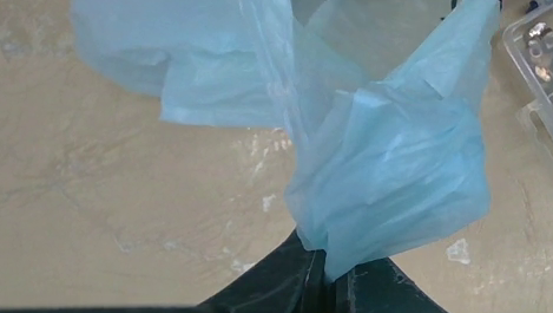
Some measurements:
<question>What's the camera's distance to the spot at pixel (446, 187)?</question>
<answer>About 10.4 cm.</answer>
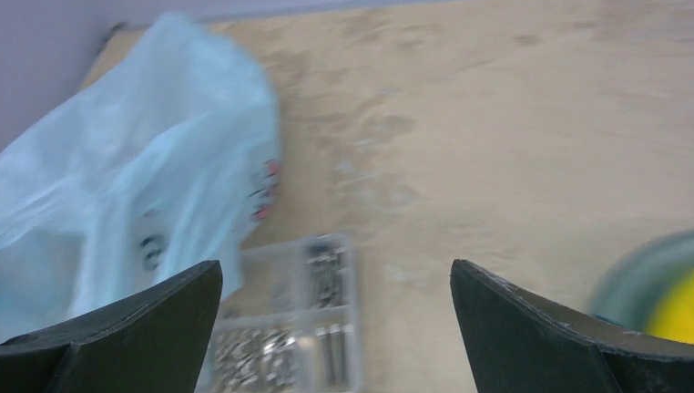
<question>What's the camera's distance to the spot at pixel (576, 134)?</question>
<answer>About 36.1 cm.</answer>
